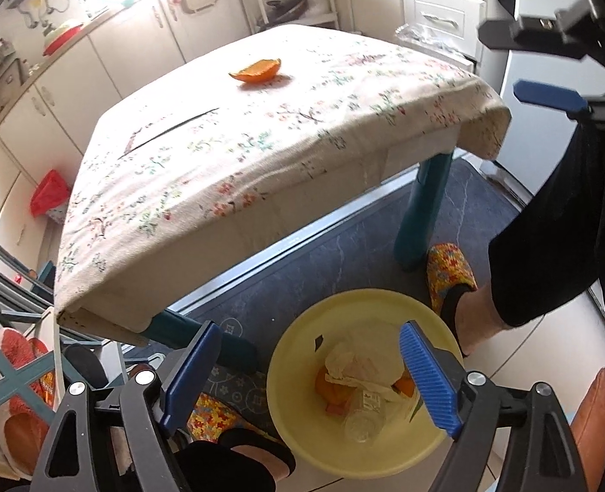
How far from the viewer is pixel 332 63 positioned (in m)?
0.27

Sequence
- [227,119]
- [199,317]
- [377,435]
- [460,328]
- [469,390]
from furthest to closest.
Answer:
[199,317]
[460,328]
[377,435]
[227,119]
[469,390]

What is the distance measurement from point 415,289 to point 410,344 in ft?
1.60

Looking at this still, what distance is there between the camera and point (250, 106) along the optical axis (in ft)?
0.79

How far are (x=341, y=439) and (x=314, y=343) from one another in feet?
0.51

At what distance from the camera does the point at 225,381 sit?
0.51 metres

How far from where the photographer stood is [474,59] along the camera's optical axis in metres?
0.53

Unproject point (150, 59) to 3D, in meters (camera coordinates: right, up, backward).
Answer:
(-0.743, 0.915, -0.892)

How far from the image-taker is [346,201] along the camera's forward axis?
0.26 metres

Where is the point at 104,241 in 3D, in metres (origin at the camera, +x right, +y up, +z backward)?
(-0.165, 0.005, -0.175)

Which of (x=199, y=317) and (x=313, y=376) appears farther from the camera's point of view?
(x=199, y=317)

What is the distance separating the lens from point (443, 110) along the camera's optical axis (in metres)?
0.20

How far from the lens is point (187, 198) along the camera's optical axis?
17.5 centimetres

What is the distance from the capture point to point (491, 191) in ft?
2.08

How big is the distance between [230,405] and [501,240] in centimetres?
58.4

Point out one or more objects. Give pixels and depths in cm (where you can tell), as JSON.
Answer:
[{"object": "clear plastic cup", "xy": [364, 425]}, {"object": "peel", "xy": [257, 70], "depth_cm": 27.2}, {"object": "yellow bin", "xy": [302, 421], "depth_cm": 29.4}, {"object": "teal table leg", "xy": [422, 206], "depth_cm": 40.6}]

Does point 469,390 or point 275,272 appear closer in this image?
point 469,390

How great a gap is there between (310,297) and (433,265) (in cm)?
27.5
